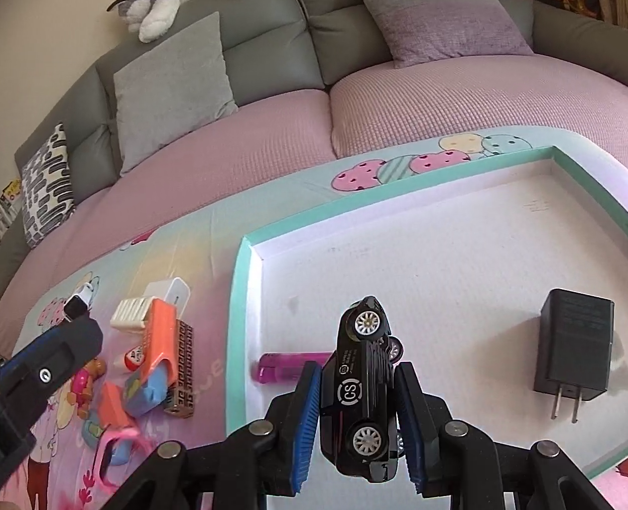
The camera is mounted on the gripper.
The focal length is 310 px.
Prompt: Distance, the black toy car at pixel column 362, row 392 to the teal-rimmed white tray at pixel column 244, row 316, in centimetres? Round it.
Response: 13 cm

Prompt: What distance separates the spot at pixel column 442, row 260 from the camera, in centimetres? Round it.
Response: 20 cm

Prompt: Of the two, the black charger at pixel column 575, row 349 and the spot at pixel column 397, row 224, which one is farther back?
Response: the spot at pixel column 397, row 224

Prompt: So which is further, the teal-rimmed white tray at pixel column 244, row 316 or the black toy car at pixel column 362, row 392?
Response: the teal-rimmed white tray

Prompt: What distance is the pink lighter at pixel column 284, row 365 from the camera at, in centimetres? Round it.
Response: 18 cm

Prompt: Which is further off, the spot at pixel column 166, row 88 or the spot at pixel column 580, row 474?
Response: the spot at pixel column 166, row 88

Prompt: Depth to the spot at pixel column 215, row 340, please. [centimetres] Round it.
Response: 23 cm

